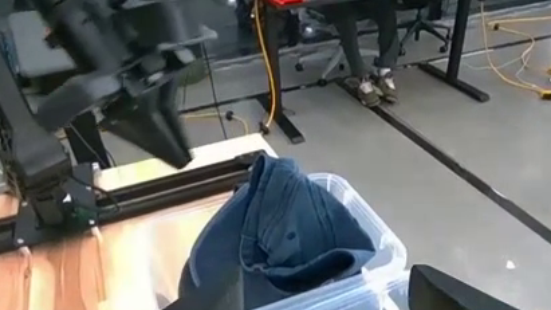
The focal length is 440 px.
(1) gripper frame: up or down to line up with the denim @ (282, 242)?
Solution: Down
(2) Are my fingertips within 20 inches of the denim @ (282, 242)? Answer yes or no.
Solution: Yes
